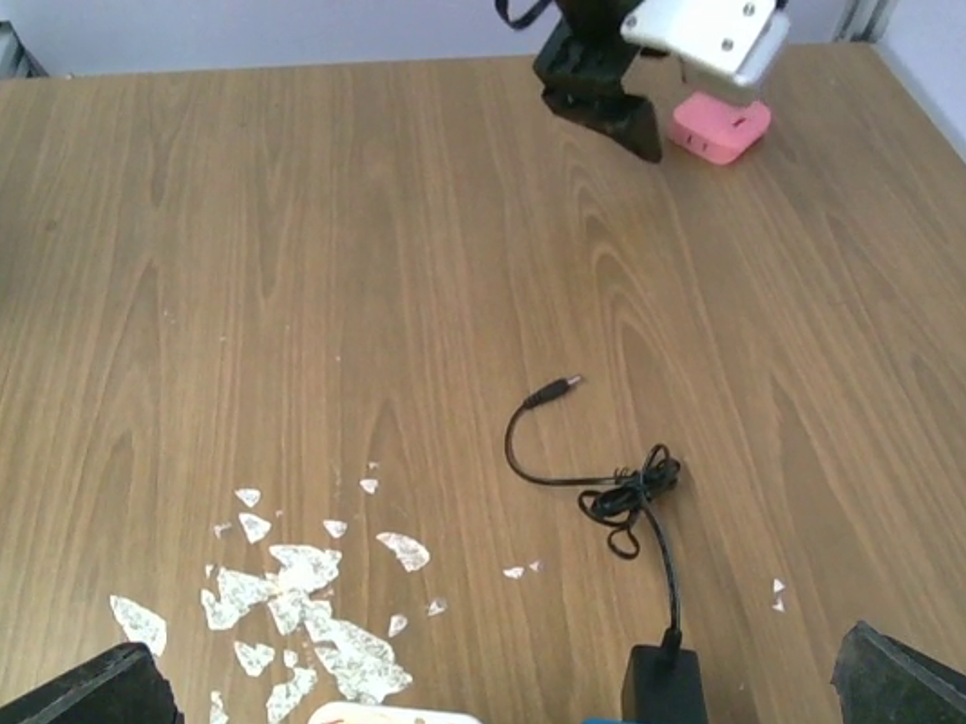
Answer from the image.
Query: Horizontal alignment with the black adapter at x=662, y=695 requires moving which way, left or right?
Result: Right
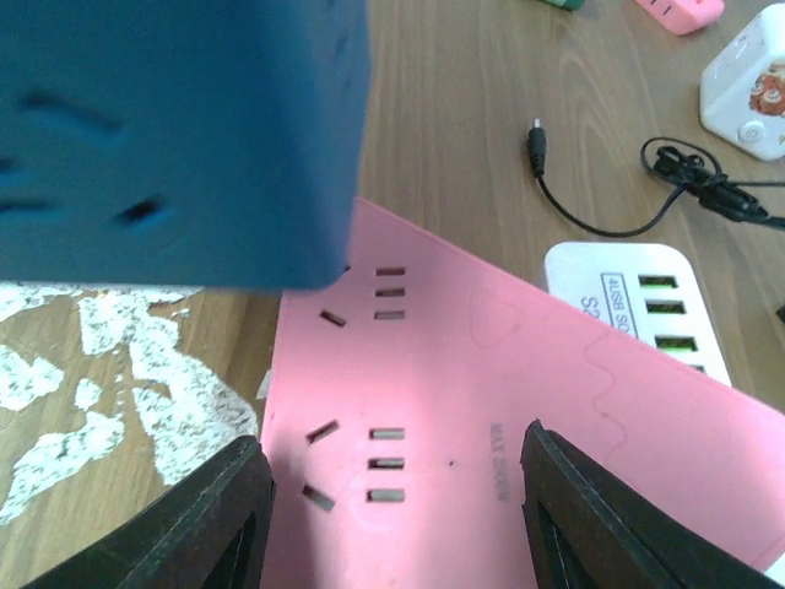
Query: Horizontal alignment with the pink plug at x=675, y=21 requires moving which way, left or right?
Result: Right
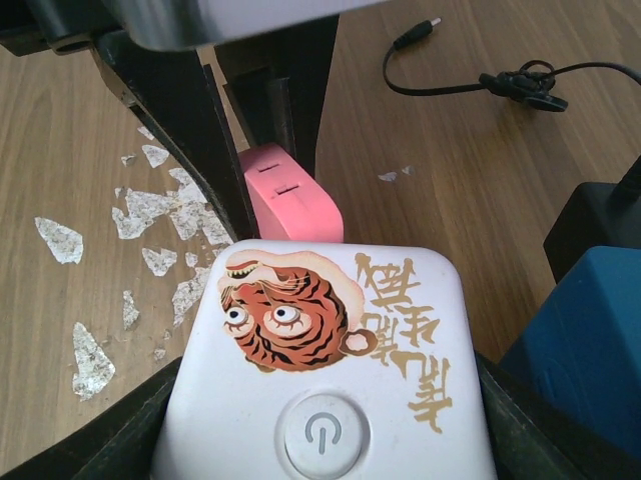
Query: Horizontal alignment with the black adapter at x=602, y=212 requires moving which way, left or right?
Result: Right
